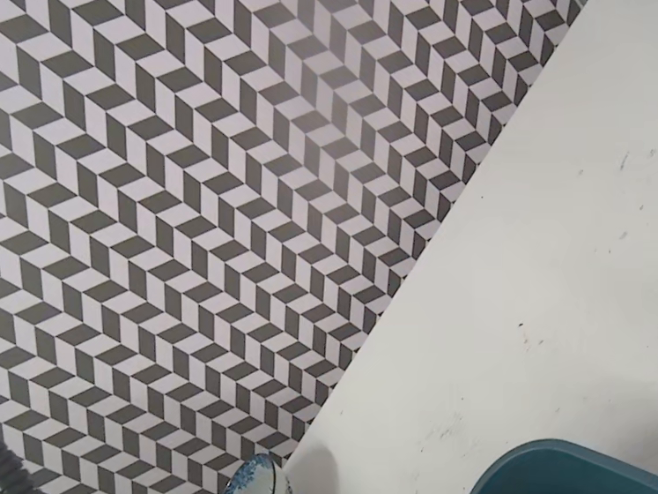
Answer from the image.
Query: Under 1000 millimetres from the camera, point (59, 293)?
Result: Yes.
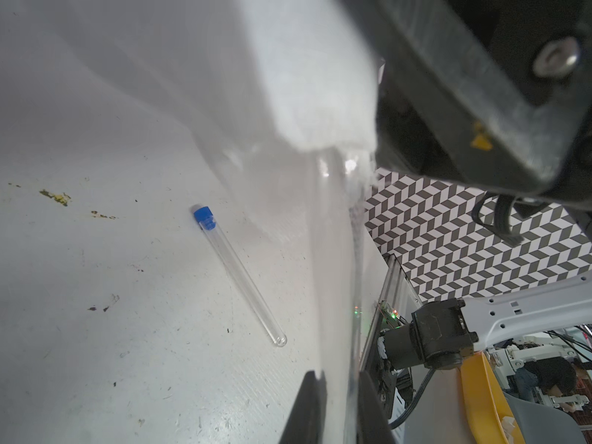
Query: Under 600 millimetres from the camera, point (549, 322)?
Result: Yes.
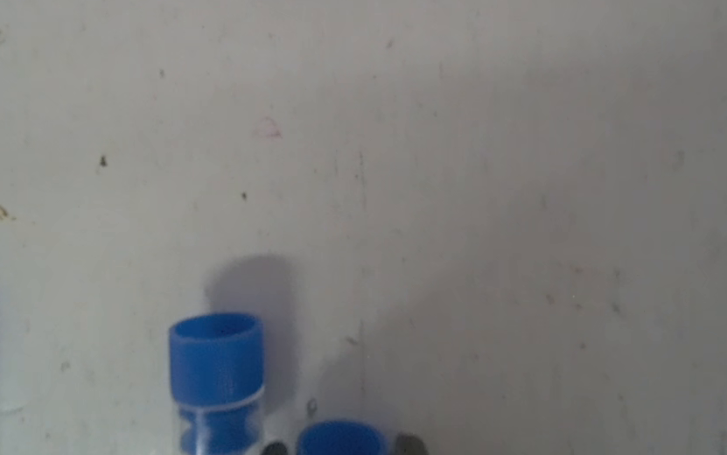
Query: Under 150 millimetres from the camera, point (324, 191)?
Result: Yes.
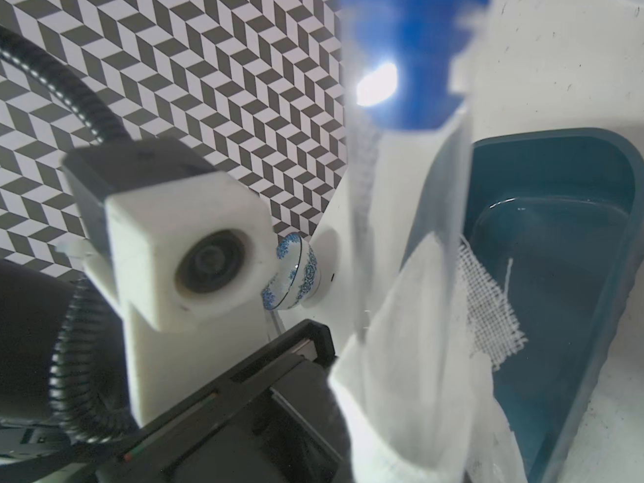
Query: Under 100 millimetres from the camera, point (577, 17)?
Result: No.
